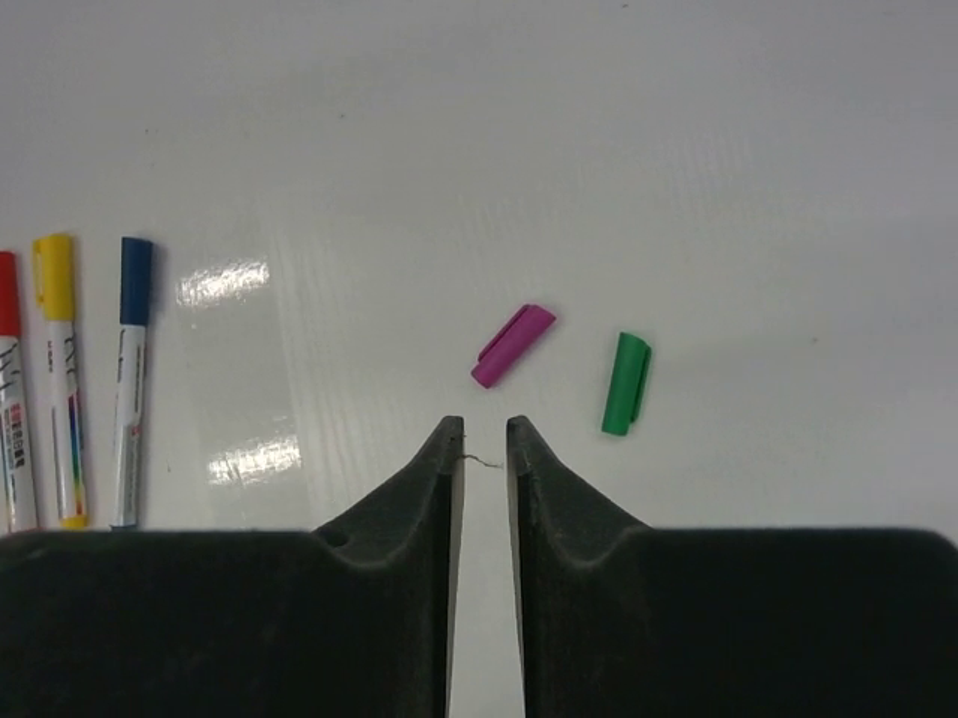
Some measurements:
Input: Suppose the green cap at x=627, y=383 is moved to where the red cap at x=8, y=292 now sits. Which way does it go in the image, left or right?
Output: left
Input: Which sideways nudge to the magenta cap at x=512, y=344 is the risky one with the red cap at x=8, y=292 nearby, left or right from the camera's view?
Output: left
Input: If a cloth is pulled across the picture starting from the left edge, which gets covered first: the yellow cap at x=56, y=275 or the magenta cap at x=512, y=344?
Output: the yellow cap
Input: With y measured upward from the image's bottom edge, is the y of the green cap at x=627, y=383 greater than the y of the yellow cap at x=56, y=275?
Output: no
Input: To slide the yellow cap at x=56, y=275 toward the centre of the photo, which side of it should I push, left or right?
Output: left
